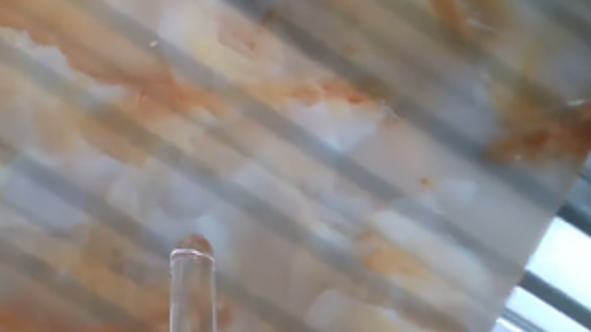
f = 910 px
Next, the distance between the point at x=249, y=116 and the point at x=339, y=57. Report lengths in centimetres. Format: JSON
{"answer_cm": 5.1}
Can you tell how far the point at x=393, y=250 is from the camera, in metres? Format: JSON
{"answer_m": 0.453}
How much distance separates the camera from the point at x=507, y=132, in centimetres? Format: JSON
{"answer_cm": 46.4}
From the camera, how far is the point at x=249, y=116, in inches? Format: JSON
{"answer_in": 17.2}
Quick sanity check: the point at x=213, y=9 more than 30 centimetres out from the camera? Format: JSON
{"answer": true}
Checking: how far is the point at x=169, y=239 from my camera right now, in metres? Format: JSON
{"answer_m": 0.431}
